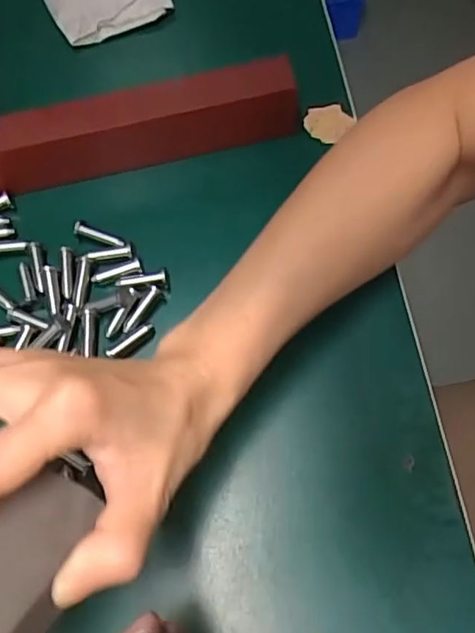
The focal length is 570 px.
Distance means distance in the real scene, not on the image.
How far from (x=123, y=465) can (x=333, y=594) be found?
0.406ft

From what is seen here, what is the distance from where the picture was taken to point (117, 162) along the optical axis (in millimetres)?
353

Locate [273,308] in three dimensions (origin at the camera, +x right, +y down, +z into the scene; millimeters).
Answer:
(17, -3, 257)

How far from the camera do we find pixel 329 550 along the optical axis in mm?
262

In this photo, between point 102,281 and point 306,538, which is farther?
point 102,281

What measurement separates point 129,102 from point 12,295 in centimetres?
13.0

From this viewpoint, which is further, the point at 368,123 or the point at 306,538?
the point at 368,123

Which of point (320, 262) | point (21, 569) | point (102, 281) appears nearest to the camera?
point (21, 569)

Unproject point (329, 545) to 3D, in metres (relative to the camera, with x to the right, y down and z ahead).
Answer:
(0.044, 0.110, 0.263)

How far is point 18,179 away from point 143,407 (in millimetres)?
208

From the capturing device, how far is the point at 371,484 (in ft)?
0.901

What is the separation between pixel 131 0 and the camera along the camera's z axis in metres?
0.411

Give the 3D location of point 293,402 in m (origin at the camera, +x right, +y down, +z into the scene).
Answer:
(0.030, 0.046, 0.297)

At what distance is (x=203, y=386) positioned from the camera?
0.240 meters

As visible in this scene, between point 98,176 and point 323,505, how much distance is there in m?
0.239

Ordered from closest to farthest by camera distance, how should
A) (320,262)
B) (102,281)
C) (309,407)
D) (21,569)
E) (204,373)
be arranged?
(21,569) < (204,373) < (320,262) < (309,407) < (102,281)

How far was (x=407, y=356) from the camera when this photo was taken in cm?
30.0

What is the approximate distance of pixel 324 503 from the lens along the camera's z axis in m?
0.272

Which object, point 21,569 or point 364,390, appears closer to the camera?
point 21,569

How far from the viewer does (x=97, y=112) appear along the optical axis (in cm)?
33.0

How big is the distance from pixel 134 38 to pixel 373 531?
1.158ft

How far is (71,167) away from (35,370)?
7.20 inches

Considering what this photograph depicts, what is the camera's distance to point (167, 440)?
0.219 m
